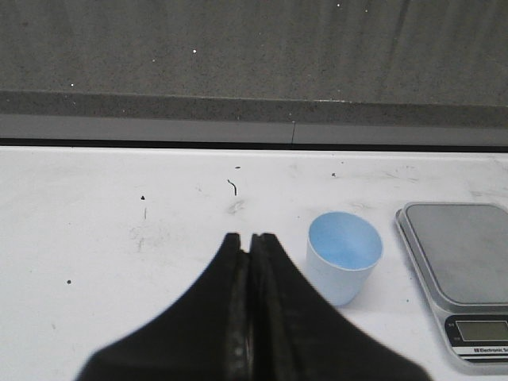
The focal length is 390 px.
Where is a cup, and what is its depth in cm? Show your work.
Position in the image: (344, 246)
Edge pixels: (308, 237), (368, 275)
Size in pixels = sqrt((368 - 308)^2 + (275 - 237)^2) = 71 px
True size: about 7.3 cm
Distance = focal length * true size / size in pixels = 390 * 7.3 / 71 = 40.1 cm
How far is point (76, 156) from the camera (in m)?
0.591
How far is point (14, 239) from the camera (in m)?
0.471
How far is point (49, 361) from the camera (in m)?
0.365
